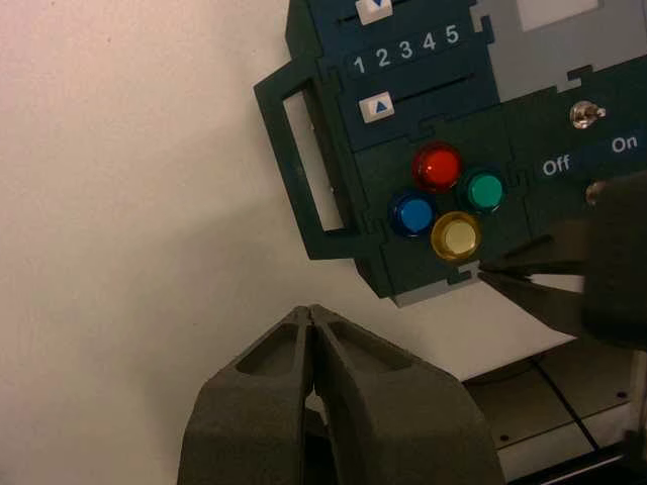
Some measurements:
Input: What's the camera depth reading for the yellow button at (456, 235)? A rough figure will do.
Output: 28 cm.
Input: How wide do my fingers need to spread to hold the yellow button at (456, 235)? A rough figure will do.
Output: 3 cm.
